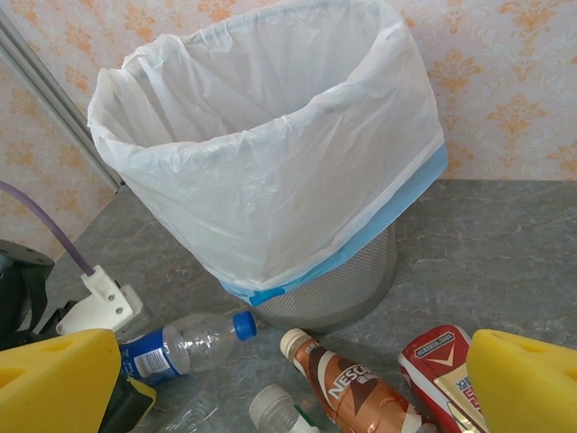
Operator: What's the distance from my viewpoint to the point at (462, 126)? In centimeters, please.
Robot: The depth is 45.6cm.
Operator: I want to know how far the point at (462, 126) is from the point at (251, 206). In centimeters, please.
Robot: I'd say 36.1cm.
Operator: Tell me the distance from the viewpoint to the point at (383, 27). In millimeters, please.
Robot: About 253mm.
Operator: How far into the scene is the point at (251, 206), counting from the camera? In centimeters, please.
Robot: That's 21.8cm.
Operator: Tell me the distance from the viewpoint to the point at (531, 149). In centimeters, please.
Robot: About 44.5cm.
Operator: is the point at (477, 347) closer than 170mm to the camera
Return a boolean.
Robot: true
